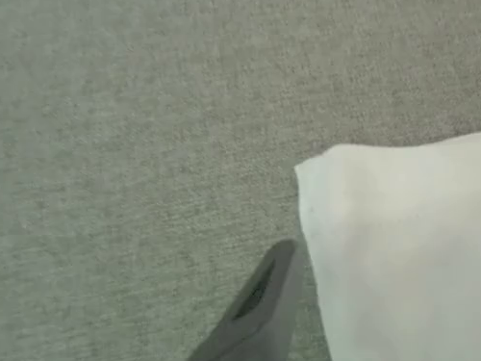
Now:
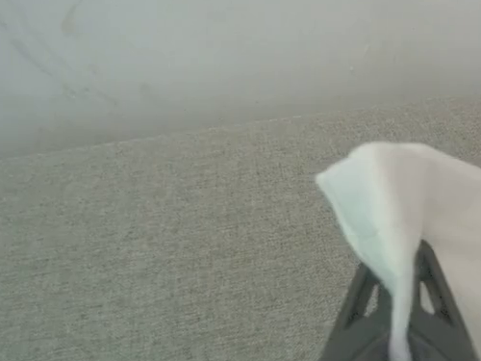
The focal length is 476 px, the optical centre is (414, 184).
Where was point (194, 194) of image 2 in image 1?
[171, 28]
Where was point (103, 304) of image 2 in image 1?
[66, 187]
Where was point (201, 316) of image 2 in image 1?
[202, 204]
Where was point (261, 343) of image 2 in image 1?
[286, 241]
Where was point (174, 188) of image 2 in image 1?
[141, 17]
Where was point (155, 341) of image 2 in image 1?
[144, 237]
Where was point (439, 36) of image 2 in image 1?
out of view
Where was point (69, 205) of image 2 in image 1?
out of view
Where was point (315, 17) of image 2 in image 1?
out of view
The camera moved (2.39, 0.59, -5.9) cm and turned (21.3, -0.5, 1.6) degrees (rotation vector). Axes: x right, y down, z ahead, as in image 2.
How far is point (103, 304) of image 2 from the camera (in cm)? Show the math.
Same point in image 1: (66, 187)
Lens distortion: too large to triangulate
Depth ≈ 18.8 cm
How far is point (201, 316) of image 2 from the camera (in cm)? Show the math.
Same point in image 1: (202, 204)
Lens distortion: small
Corrected for the turn = (202, 204) rotated by (-21.3, 0.5, -1.6) degrees = (191, 399)
Parallax in y = 399 - 316 = 83 px
Pixels from centre = 399 - 184 = 215 px
Depth = (focal length × move down - pixels from centre × move ahead) / parallax = (476 × 0.59 - 215 × (-5.9)) / 83 = (280.84 - (-1268.5)) / 83 = 1549.34 / 83 = 18.7 cm
